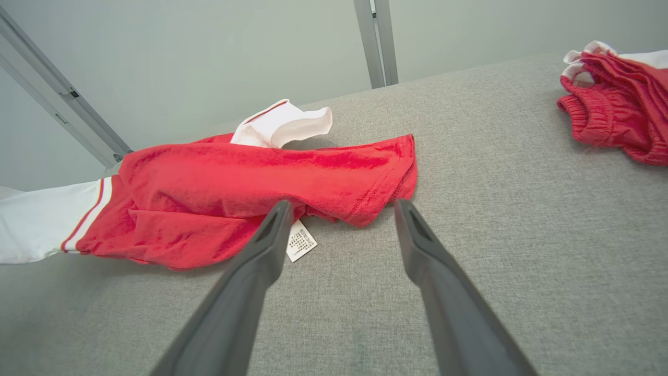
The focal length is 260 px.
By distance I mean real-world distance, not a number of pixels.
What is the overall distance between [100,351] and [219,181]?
0.621 feet

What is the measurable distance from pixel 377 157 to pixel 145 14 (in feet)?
2.62

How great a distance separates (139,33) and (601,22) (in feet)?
3.82

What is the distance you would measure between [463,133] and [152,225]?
1.048 ft

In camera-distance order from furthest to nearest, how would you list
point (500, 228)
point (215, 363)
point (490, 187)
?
point (490, 187) → point (500, 228) → point (215, 363)

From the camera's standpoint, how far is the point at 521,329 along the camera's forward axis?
0.475ft

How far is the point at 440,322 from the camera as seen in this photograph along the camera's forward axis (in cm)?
6.8

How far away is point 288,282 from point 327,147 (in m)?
0.17

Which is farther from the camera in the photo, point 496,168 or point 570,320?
point 496,168

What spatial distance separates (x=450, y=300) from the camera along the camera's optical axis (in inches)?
2.70

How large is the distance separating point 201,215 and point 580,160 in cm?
32.9

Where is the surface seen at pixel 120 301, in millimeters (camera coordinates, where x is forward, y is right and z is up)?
(250, -213, -115)

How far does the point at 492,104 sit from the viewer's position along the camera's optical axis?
292 mm

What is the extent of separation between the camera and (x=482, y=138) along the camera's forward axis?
254 mm

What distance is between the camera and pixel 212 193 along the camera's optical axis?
0.757ft

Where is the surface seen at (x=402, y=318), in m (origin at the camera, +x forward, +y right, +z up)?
(0.167, 0.045, -0.085)

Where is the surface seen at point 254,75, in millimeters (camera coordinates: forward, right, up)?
(744, -229, 322)

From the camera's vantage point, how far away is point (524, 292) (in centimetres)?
15.6

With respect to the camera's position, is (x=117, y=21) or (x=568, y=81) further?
(x=117, y=21)

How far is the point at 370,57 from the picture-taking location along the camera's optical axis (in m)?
0.67

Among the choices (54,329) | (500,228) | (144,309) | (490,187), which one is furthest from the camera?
(54,329)

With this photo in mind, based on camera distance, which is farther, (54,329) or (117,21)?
(117,21)

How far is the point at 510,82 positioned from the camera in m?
0.32
